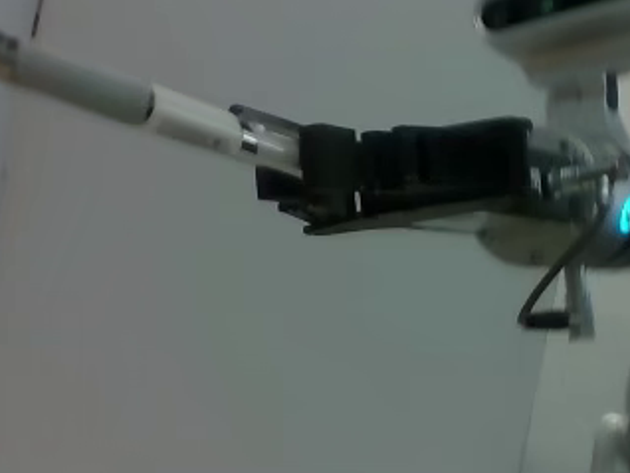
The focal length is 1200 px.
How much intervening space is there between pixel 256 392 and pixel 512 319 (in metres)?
0.19

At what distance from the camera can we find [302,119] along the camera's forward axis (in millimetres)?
833

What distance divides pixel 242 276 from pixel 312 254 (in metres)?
0.05

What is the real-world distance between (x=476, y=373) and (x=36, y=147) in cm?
34.6

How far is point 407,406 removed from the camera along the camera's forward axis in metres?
0.83

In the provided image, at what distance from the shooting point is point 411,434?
832 millimetres

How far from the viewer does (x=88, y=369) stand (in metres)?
0.86

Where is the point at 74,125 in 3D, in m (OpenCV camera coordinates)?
(-0.167, -0.077, 0.862)

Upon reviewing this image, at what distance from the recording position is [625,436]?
7.100 ft

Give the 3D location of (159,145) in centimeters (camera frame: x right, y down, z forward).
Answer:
(-10.8, -6.3, 85.5)

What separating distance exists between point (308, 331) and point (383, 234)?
8.6cm

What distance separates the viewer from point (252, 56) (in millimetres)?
838

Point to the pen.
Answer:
[104, 97]

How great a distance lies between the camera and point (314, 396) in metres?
0.84

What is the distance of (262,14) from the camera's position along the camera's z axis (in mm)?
836
